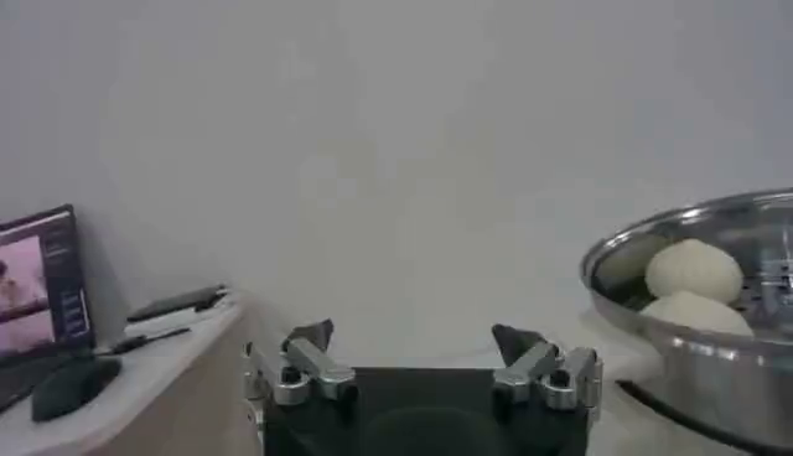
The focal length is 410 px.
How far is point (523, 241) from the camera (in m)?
0.679
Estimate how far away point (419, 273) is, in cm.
70.4
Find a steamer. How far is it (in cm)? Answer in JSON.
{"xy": [731, 382], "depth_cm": 23.4}
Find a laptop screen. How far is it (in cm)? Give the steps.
Position in the image: (43, 285)
Endpoints: (35, 215), (47, 347)
Apparent size = √((47 - 35)² + (347 - 215)²) = 133 px
Real size ≈ 23.1 cm
Distance = focal length · real size / apparent size = 410 · 23.1 / 133 = 71.2 cm
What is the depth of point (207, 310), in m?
0.658
